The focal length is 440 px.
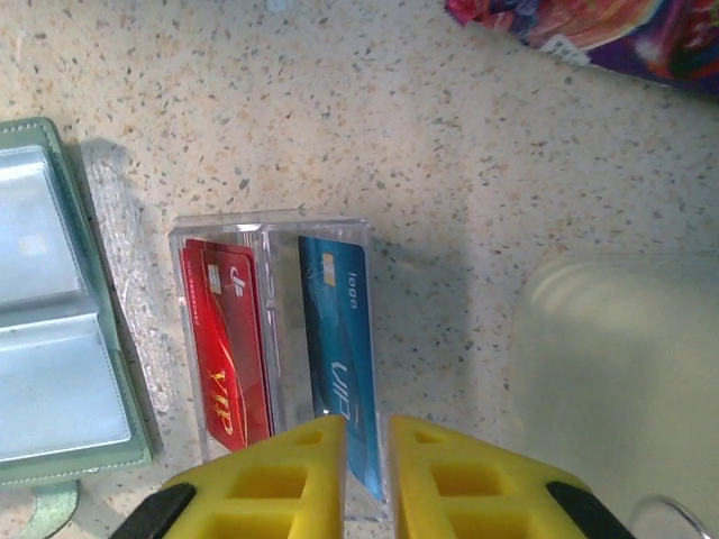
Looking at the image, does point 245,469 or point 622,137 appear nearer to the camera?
point 245,469

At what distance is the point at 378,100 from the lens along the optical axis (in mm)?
181

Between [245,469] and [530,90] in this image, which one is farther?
[530,90]

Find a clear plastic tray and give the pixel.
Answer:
(281,230)

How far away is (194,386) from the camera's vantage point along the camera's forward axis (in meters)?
0.20

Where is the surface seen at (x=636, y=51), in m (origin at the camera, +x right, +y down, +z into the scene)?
(0.101, -0.082, 0.160)

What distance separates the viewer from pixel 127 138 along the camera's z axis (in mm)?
181

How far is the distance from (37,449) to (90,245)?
0.10m

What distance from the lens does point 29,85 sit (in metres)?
0.18

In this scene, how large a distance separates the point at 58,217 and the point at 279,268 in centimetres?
9.0

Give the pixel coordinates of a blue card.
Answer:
(337, 337)

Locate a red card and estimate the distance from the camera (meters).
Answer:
(224, 348), 0.167 meters

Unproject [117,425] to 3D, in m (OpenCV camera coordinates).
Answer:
(-0.110, 0.068, 0.196)

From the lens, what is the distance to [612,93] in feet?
0.60

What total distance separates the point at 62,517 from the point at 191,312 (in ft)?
0.39

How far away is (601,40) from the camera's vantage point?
0.534ft

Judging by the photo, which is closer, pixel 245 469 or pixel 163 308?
pixel 245 469

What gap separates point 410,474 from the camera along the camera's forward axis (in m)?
0.07

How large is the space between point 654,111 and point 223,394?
0.21 m

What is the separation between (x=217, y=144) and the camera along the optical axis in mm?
183
